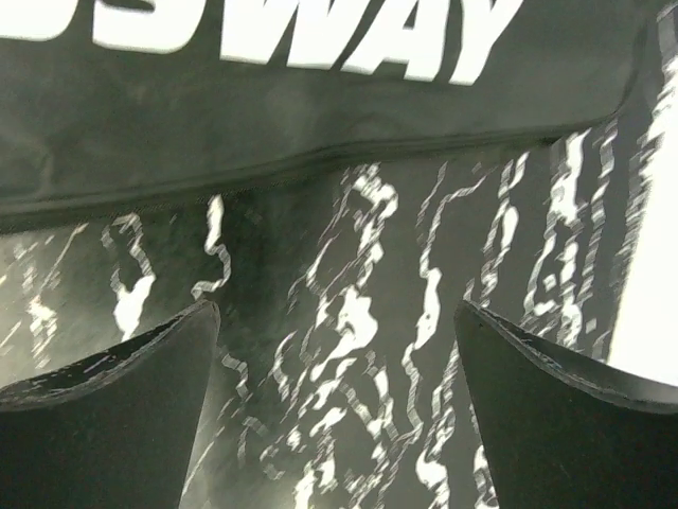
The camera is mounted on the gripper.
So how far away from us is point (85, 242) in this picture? about 19.1 cm
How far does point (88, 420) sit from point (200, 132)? about 14.1 cm
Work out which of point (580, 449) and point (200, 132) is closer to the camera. point (580, 449)
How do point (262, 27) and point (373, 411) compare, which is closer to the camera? point (262, 27)
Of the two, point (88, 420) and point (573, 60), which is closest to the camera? point (88, 420)
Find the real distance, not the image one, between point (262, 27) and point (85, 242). about 12.5 cm
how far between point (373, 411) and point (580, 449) about 21.4 cm
